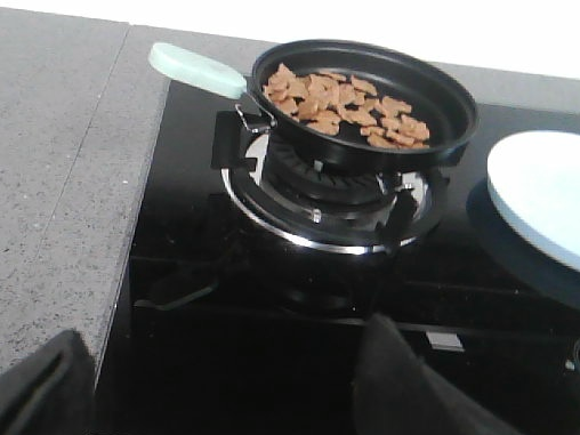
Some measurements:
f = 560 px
To end up at the plate located at x=546, y=174, should the pale green handle be nudged left or right?

Right.

camera-relative depth of the pale green handle versus the plate located at x=546, y=174: farther or closer?

Closer.

Tell me whether the black frying pan located at x=441, y=102 is left or right of the plate located at x=546, y=174 in the image.

Left.

Which direction in the image, down or up, should the plate located at x=546, y=174 be moved toward the black frying pan located at x=441, y=102?

Up.

If the robot picked up the plate located at x=546, y=174, which way would it have to carry it in the image to reach the pale green handle, down or up?

Up.

